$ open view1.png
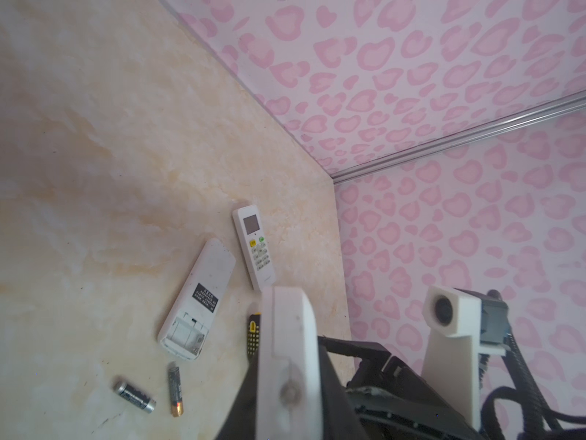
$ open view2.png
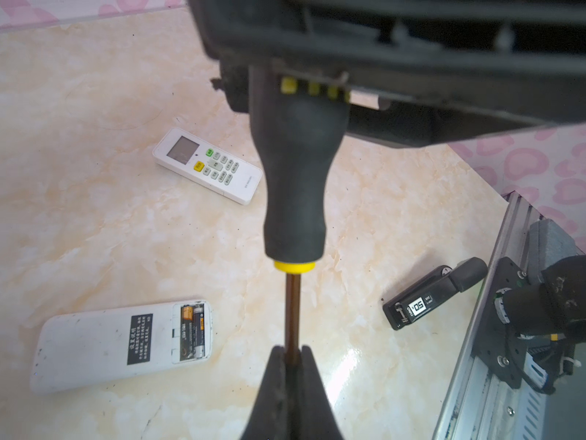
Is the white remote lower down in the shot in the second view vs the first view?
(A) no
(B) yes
A
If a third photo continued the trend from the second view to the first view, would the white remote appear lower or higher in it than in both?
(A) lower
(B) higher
A
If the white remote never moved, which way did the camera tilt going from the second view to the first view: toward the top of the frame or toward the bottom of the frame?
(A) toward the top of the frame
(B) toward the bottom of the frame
A
